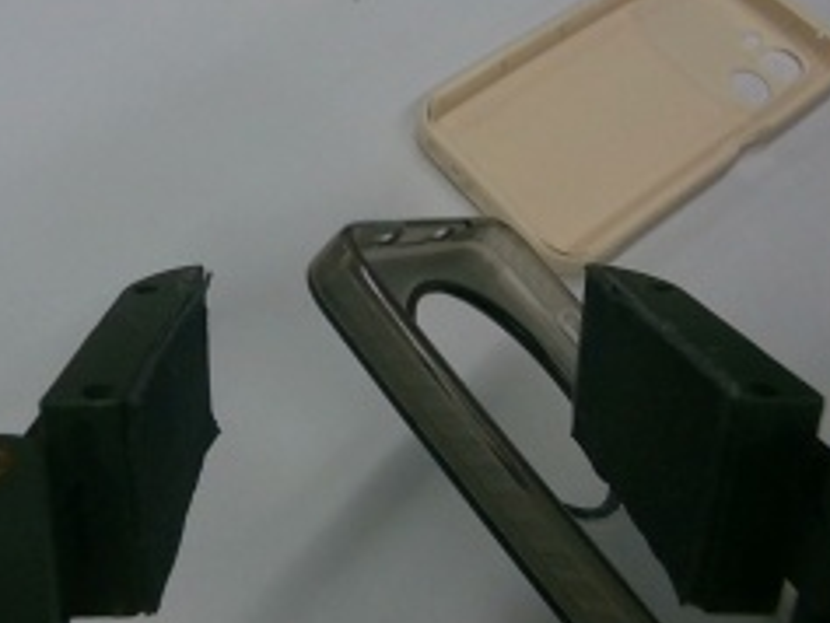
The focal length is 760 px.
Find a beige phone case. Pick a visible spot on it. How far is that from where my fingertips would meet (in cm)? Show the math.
Where the fingertips would meet: at (400, 320), depth ≈ 11.4 cm
Beige phone case: at (628, 113), depth ≈ 28.4 cm
Forward = object depth - fingertip depth = 28.4 - 11.4 = 17.0 cm
Right of the fingertips ≈ 10.0 cm
Down from the fingertips ≈ -6.6 cm
Total distance = sqrt(forward^2 + right^2 + down^2) = sqrt(17.0^2 + 10.0^2 + (-6.6)^2) = 20.8 cm
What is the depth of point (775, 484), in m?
0.072
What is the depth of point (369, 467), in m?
0.220
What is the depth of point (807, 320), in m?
0.254
